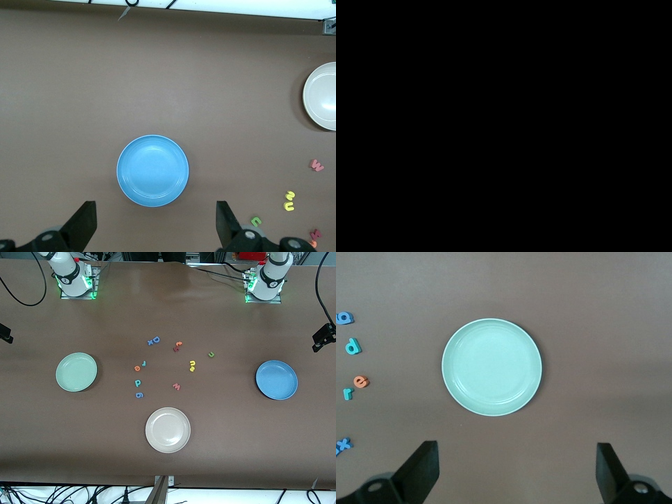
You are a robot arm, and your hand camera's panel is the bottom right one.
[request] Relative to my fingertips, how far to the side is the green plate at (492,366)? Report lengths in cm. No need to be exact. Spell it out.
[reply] Left eight centimetres.
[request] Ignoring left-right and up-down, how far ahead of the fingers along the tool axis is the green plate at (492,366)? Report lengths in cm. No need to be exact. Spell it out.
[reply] Thirty-nine centimetres.
